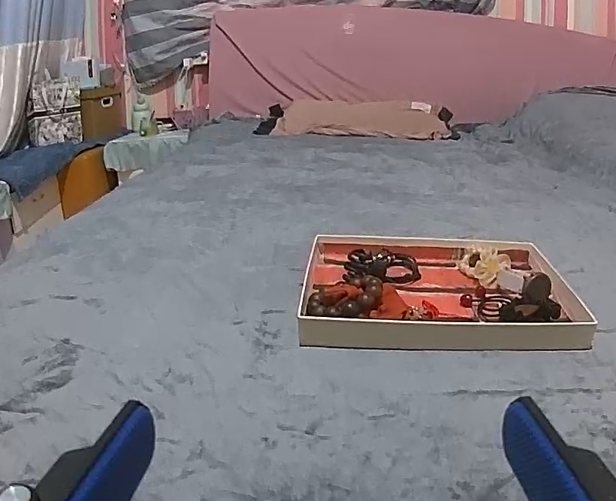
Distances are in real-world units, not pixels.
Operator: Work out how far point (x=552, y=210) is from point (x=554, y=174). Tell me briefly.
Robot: ~0.4 m
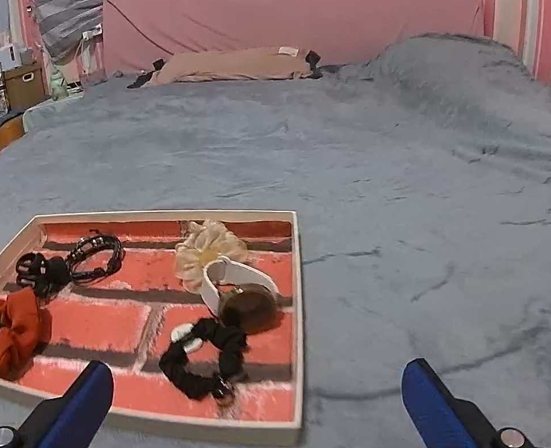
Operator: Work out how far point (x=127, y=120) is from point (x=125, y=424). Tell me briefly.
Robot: ~0.8 m
